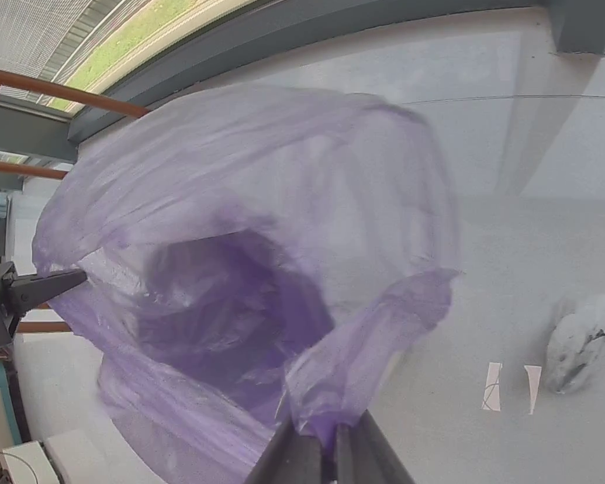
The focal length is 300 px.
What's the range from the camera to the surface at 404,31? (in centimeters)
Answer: The camera is 36.4 cm from the surface at 404,31.
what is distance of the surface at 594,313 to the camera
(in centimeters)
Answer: 21.1 cm from the camera.
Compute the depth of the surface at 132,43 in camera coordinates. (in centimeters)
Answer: Looks like 57.4 cm.
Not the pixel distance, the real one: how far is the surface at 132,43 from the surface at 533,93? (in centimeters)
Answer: It's about 78.4 cm.
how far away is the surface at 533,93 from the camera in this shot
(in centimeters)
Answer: Around 27.9 cm.
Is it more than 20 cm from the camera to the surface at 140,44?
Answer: yes
